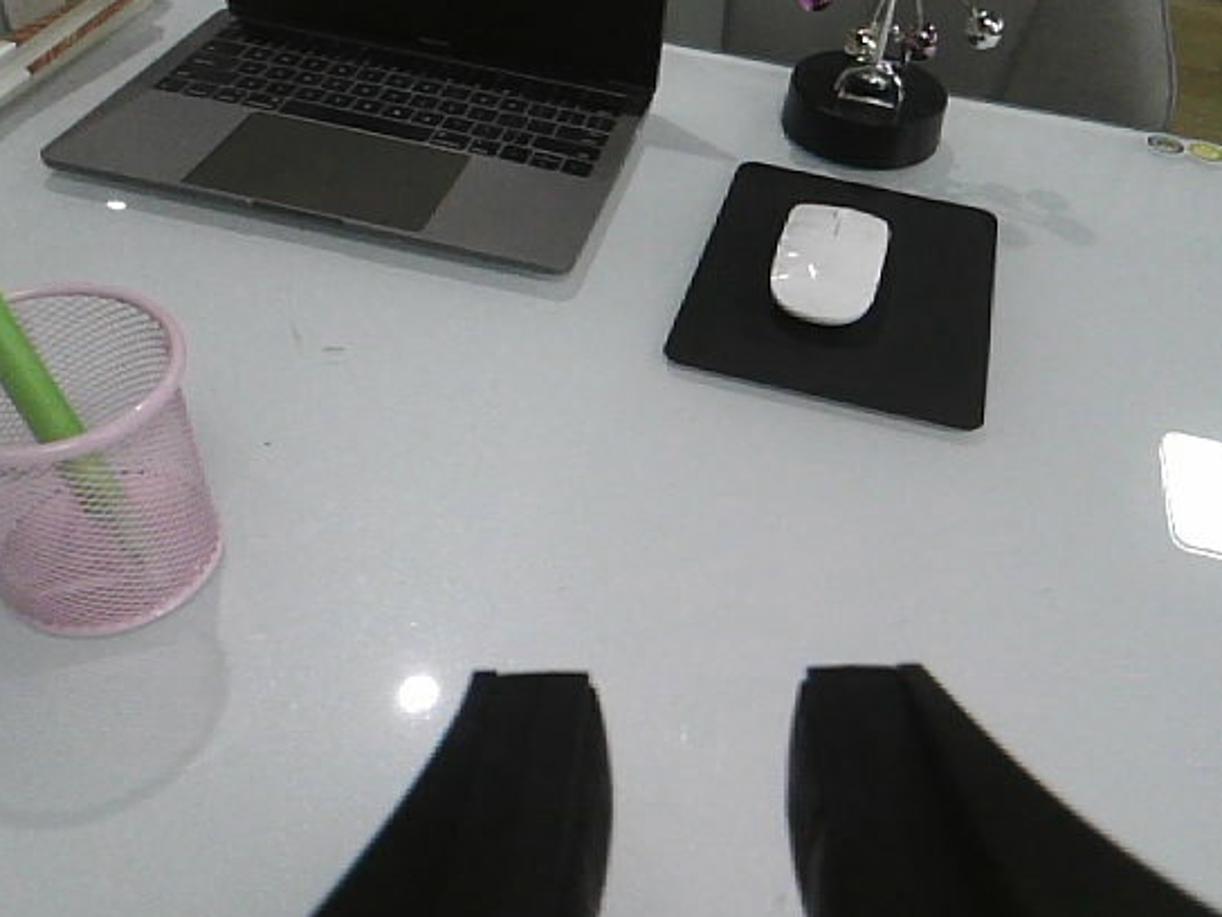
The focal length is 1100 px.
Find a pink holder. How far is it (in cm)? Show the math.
Location: (93, 529)
Edges: (45, 287), (112, 632)
Span in pixels = √((112 - 45)² + (632 - 287)²) = 351 px
True span ≈ 12.8 cm
Distance = focal length × true span / span in pixels = 1100 × 12.8 / 351 = 40.1 cm
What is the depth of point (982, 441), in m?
0.541
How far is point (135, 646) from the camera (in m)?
0.414
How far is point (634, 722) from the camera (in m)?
0.412
